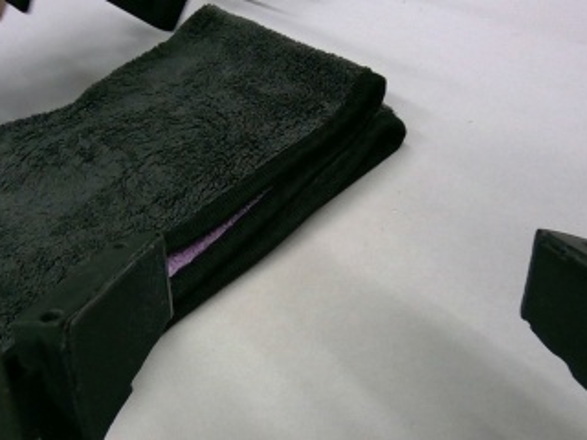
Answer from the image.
* **pixel (364, 371) z-depth:** 12.8 centimeters.
* **pixel (413, 417) z-depth:** 11.8 centimeters.
* **pixel (310, 215) z-depth:** 16.7 centimeters.
* **pixel (235, 30) z-depth:** 21.5 centimeters.
* **pixel (417, 116) z-depth:** 18.7 centimeters.
* **pixel (114, 362) z-depth:** 7.1 centimeters.
* **pixel (204, 79) distance to camera:** 20.1 centimeters.
